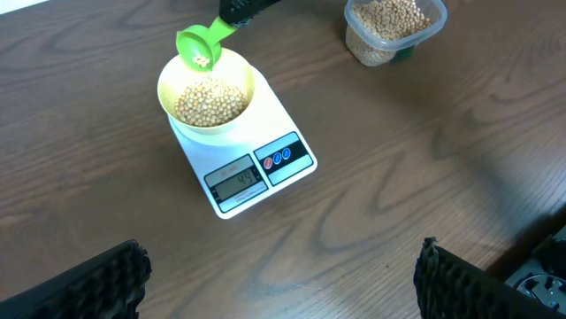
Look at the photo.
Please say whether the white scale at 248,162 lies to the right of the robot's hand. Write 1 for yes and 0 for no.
0
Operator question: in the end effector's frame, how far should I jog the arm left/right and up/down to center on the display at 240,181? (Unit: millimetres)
Left 57 millimetres, down 116 millimetres
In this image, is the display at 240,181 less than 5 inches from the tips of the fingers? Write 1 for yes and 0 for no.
0
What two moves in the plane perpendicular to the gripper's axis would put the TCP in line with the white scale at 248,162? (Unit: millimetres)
Left 48 millimetres, down 98 millimetres
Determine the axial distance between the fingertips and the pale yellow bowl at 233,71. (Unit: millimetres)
328 millimetres
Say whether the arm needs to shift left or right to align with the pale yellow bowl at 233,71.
Left
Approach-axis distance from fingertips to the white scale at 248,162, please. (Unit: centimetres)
26.9 centimetres
